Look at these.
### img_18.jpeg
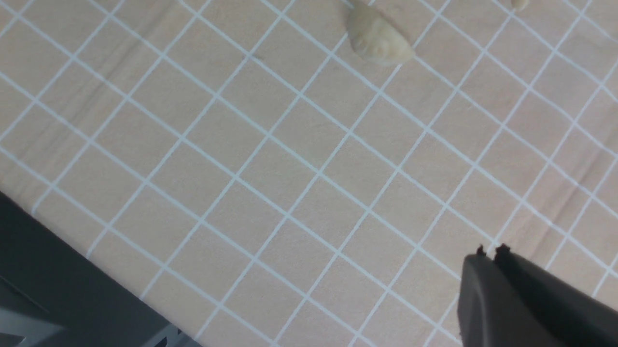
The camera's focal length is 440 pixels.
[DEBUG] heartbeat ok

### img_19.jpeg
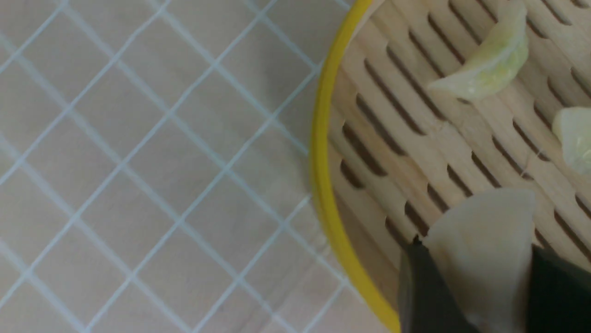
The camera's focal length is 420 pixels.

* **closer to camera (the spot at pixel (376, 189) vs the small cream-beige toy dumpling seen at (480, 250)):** the small cream-beige toy dumpling seen at (480, 250)
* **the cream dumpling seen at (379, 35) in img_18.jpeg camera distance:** 342 mm
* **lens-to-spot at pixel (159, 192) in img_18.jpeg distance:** 319 mm
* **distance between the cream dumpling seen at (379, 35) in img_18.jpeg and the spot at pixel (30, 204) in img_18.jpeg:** 283 mm
